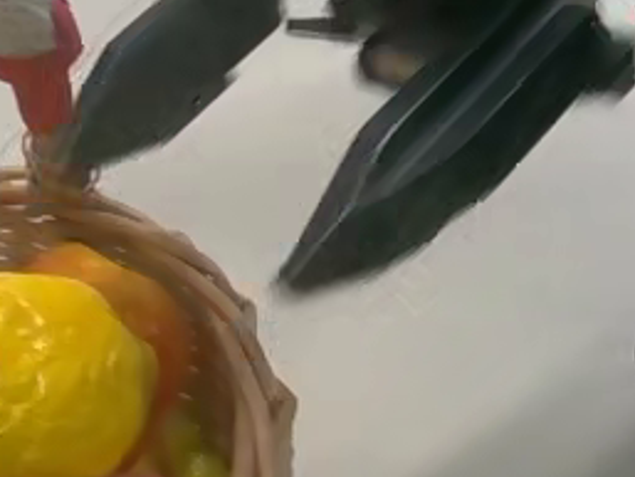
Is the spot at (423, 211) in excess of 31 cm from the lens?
no
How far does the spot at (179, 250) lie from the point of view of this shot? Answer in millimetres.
about 268 mm
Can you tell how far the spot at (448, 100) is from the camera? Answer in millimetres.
about 169 mm
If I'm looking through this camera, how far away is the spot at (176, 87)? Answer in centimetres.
about 21.6 cm
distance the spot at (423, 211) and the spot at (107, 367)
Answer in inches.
about 3.7 in
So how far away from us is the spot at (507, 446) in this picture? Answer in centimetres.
about 33.0 cm
